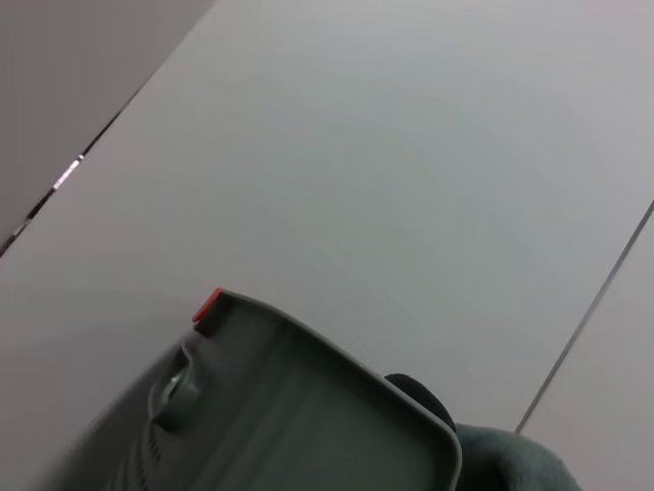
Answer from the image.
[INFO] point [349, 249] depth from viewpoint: 18.8 inches
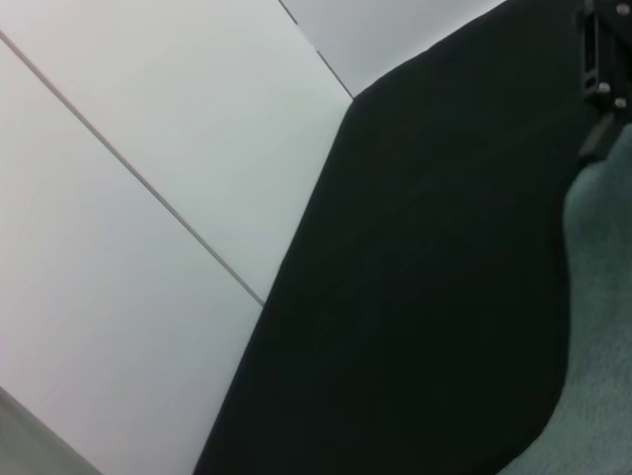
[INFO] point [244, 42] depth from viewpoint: 27.4 inches
